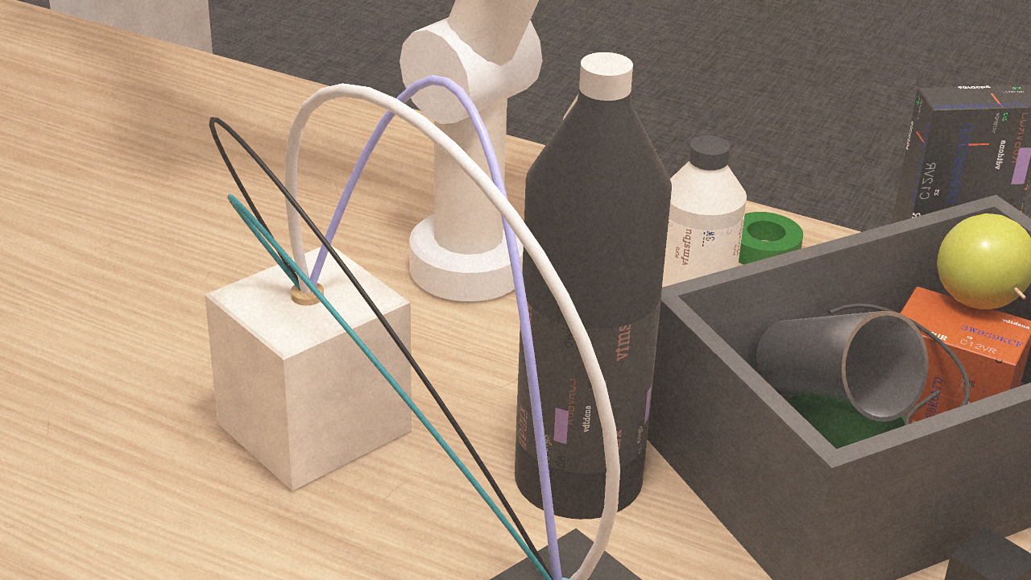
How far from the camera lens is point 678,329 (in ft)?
3.401

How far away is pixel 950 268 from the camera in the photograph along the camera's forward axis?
1.088 meters

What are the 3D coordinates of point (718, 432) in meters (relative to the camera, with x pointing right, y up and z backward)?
(0.131, -0.092, -1.022)

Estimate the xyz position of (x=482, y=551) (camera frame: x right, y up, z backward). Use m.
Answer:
(-0.021, -0.168, -1.018)

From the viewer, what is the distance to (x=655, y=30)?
3.338m

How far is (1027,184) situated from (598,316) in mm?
442

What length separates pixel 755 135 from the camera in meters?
2.967

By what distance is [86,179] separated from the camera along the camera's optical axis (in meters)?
1.389

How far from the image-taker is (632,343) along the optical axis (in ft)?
3.196

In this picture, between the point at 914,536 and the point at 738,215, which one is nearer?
the point at 914,536

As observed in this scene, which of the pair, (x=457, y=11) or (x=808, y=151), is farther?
(x=808, y=151)

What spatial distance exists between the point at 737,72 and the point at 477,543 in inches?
90.27

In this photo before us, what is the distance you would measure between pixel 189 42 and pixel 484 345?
1681 millimetres

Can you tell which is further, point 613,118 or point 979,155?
point 979,155

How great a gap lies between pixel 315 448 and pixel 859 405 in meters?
0.364

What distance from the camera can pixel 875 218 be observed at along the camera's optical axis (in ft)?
8.964

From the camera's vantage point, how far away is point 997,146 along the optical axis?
1.191 m
